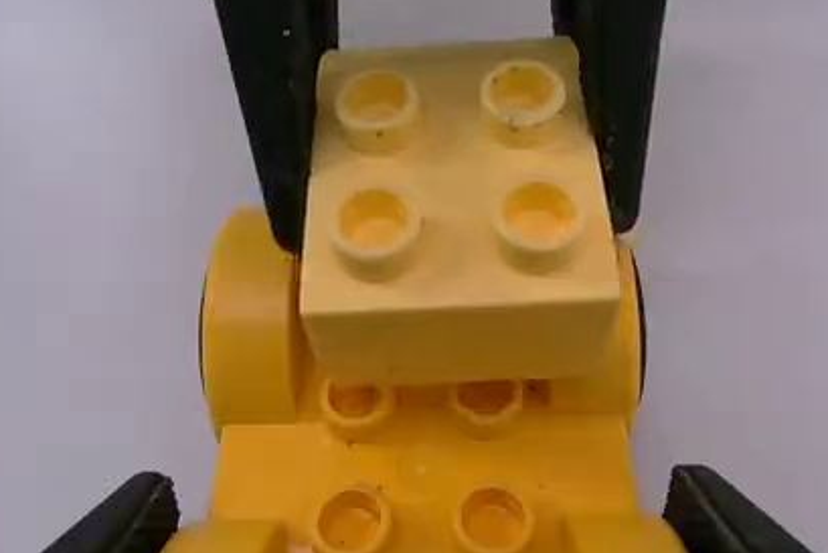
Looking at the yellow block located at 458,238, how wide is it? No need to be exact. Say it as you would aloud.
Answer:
Thirty-one millimetres
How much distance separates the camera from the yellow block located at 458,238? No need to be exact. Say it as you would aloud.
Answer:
Eighty-one millimetres
